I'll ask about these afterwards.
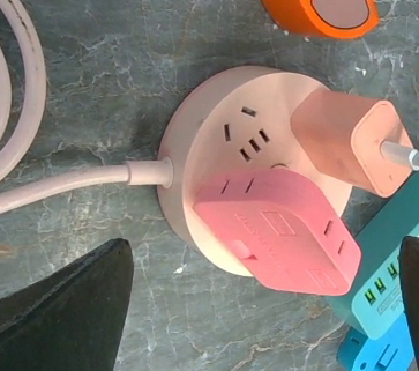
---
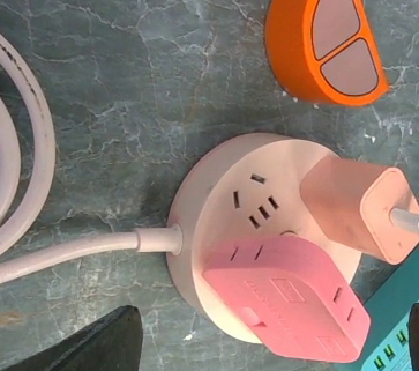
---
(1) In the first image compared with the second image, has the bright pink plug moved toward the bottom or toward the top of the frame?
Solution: Toward the top.
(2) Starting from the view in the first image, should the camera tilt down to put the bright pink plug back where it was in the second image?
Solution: No.
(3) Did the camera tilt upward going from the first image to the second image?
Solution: Yes.
